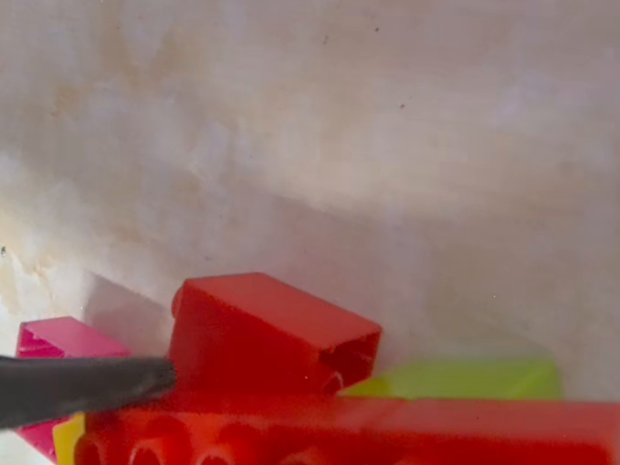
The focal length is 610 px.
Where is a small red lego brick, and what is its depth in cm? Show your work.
Location: (259, 337)
Opposite edges: (173, 333), (381, 333)
Apparent span = 381 - 173 = 208 px
Actual span ≈ 4.9 cm
Distance = focal length · actual span / apparent span = 610 · 4.9 / 208 = 14.4 cm
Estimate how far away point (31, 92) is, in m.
0.245
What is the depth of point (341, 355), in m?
0.138
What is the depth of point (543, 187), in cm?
13.2
